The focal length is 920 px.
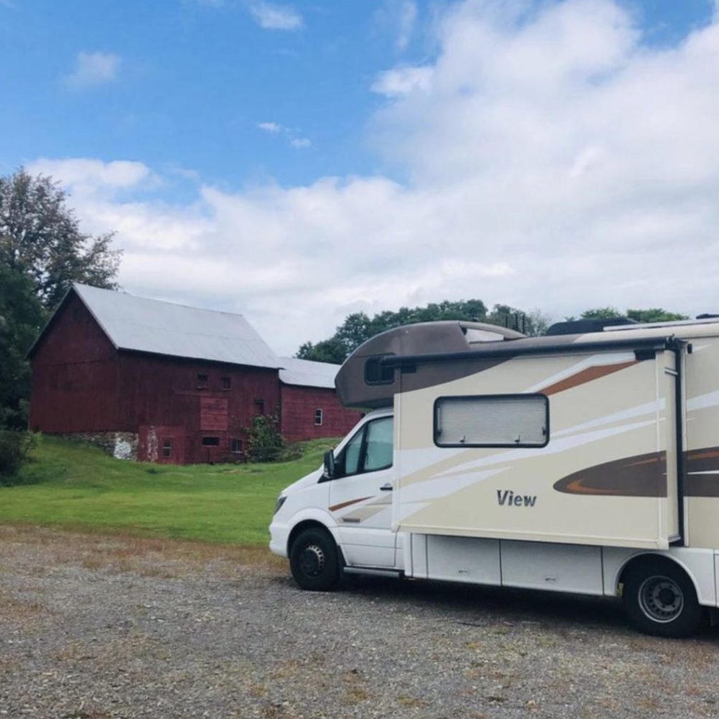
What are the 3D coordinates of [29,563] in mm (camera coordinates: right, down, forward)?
(-4966, 3067, 13878)

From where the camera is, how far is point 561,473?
925cm

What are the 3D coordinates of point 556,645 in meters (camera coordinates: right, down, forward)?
(1.83, 2.66, 8.59)

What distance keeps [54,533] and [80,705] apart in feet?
43.1

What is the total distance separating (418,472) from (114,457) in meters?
33.6

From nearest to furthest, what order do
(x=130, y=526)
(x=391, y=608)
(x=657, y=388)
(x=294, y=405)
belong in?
1. (x=657, y=388)
2. (x=391, y=608)
3. (x=130, y=526)
4. (x=294, y=405)

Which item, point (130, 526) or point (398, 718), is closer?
point (398, 718)

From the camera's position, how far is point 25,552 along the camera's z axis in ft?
50.1

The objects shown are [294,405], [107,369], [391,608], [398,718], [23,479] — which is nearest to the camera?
[398,718]

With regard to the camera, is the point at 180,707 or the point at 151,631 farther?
the point at 151,631

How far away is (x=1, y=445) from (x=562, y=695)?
102ft

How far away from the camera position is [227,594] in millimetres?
11227

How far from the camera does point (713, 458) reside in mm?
8804

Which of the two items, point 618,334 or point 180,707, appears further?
point 618,334

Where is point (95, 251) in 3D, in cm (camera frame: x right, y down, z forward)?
(-1774, -726, 6204)

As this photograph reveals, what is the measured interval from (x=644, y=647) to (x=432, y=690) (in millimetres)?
2671

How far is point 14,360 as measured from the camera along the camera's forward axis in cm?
4384

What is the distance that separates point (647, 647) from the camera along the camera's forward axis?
28.1ft

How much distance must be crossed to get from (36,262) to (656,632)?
187 ft

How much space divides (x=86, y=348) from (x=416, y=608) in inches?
1403

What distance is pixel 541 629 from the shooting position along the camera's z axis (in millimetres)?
9428

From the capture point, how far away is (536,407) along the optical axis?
31.3 feet

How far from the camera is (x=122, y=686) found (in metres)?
6.81
